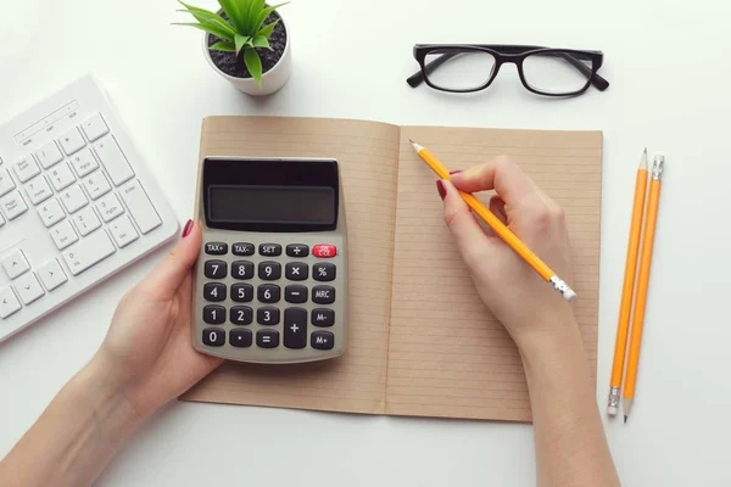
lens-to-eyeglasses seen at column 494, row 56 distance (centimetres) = 79
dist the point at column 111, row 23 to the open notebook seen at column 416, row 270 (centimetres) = 30
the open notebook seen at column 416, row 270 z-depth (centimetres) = 78
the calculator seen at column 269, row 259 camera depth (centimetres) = 76
